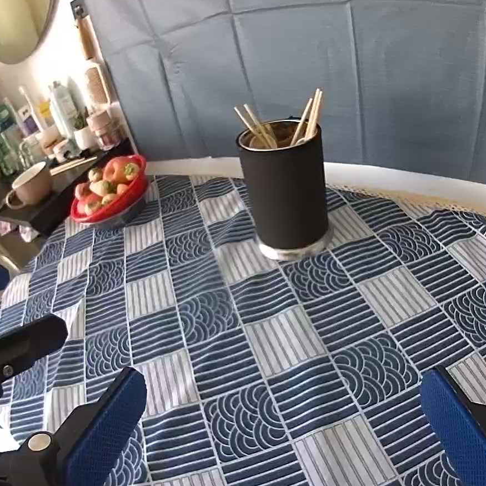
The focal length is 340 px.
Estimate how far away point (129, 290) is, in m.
0.48
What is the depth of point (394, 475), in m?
0.26
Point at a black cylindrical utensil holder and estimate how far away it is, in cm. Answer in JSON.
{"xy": [284, 179], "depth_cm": 39.4}
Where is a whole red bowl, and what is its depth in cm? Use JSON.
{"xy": [136, 189], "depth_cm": 56.6}
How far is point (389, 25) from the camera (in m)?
0.40
